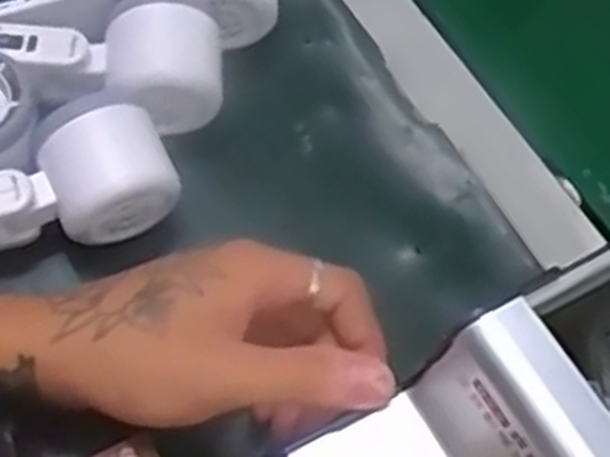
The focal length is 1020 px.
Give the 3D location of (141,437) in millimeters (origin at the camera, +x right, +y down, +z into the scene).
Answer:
(-65, 84, 409)

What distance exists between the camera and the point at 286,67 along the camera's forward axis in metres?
0.538

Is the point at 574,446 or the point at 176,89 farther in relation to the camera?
the point at 176,89

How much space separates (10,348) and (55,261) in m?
0.095

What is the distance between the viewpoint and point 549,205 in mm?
551

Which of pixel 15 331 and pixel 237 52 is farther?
pixel 237 52

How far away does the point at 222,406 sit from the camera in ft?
1.263

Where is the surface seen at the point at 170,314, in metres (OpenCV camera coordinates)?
(-0.051, 0.032, 0.386)

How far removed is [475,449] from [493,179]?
0.200 meters

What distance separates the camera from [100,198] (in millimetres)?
446

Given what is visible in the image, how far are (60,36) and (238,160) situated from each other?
4.27 inches

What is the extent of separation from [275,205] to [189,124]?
5.9 cm

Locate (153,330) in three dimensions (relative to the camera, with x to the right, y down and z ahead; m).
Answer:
(-0.057, 0.038, 0.385)

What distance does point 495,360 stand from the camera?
33.8 cm

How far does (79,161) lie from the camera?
0.450 meters

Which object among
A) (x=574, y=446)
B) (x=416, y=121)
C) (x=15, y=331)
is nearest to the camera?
(x=574, y=446)

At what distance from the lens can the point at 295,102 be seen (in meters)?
0.531

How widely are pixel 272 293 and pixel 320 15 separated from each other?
21.0cm

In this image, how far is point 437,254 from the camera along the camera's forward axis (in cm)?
51.4

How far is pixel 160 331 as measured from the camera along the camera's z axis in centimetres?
38.5

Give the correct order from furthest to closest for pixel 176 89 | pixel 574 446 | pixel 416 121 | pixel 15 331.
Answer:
1. pixel 416 121
2. pixel 176 89
3. pixel 15 331
4. pixel 574 446

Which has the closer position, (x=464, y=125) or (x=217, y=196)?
(x=217, y=196)

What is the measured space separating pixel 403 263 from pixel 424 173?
47 millimetres
